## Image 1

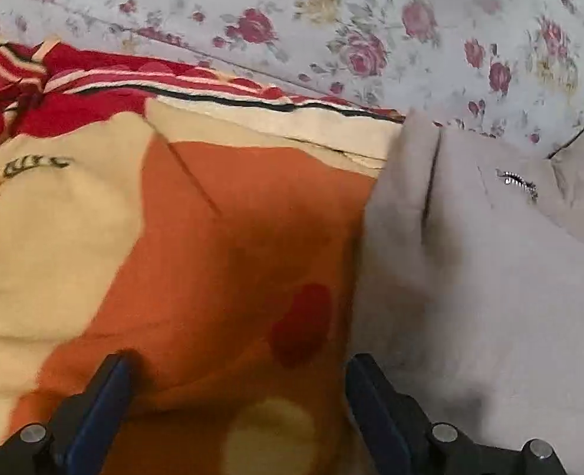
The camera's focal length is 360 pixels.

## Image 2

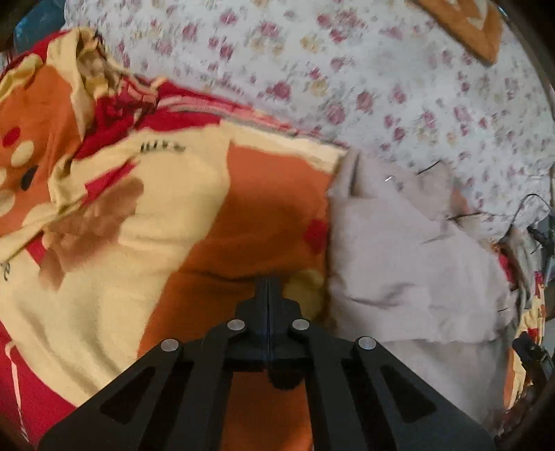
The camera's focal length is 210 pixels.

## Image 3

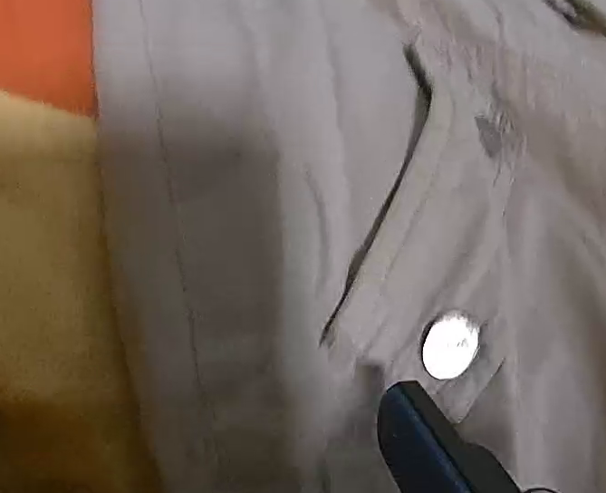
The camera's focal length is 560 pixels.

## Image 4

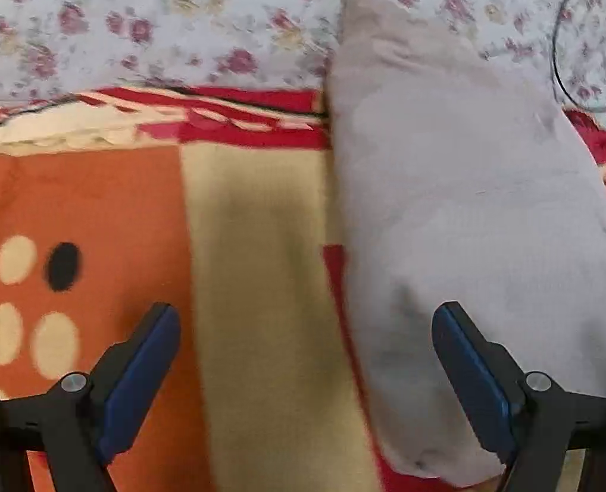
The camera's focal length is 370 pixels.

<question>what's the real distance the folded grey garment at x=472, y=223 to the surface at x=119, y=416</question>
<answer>About 16.4 cm apart.</answer>
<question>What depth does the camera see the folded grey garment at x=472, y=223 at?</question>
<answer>It's about 16.6 cm away.</answer>
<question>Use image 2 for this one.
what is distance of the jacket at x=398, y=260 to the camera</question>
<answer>Estimated at 14.6 cm.</answer>
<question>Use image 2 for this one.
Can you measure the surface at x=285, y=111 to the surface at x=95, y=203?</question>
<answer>Just about 23.9 cm.</answer>
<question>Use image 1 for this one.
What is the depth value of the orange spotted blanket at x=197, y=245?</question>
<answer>Maybe 14.0 cm.</answer>
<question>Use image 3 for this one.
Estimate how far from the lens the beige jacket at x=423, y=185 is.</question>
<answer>The depth is 15.1 cm.</answer>
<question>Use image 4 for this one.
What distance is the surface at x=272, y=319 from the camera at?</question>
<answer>Maybe 20.3 cm.</answer>
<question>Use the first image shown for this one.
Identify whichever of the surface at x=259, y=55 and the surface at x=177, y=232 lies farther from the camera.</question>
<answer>The surface at x=259, y=55 is further.</answer>
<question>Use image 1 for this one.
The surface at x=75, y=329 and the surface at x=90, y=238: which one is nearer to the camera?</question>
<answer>That would be the surface at x=75, y=329.</answer>
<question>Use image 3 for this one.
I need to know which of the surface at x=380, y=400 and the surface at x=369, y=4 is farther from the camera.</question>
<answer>The more distant is the surface at x=369, y=4.</answer>
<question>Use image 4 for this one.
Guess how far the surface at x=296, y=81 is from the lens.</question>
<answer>I'd say 30.4 cm.</answer>
